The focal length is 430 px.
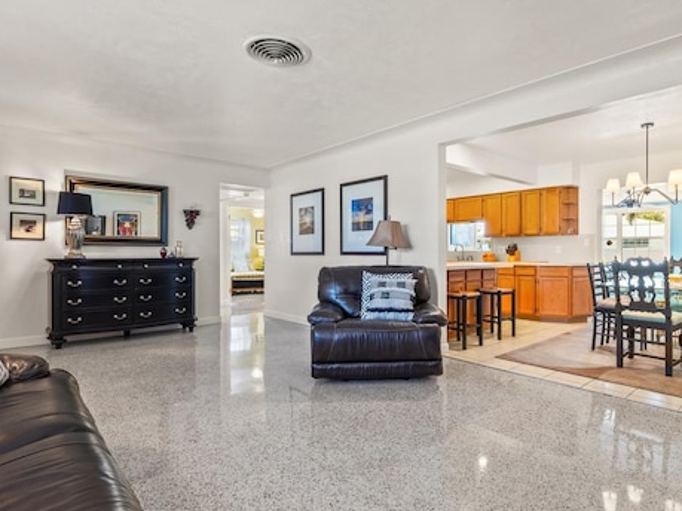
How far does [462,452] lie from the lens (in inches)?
87.0

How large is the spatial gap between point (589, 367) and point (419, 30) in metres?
3.14

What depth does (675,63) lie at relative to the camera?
2840 mm

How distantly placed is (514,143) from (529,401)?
3.71 metres

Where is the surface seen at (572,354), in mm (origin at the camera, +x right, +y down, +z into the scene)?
(2356, 1003, 4152)

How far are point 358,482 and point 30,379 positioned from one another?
169 centimetres

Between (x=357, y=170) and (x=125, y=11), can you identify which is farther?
(x=357, y=170)

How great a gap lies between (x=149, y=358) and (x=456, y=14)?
13.2 feet

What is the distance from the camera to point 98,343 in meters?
5.15

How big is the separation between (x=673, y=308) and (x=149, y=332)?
245 inches

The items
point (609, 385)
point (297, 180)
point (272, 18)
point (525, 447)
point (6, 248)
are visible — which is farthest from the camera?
point (297, 180)

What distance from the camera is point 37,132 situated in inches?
204

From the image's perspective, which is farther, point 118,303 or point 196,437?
point 118,303

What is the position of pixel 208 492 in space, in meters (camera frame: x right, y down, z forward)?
(-0.58, 1.05, 1.93)

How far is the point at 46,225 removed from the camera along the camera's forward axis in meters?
5.30

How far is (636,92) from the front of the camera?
301 cm

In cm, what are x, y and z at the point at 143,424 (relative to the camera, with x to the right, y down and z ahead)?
(-120, 104, 271)

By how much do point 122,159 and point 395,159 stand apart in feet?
11.6

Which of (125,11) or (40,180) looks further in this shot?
(40,180)

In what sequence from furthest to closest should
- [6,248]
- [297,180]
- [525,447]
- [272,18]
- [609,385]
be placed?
[297,180] > [6,248] > [609,385] > [272,18] > [525,447]

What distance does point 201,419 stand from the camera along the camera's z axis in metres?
2.76

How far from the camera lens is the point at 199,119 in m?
4.61

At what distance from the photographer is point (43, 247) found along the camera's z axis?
17.4ft
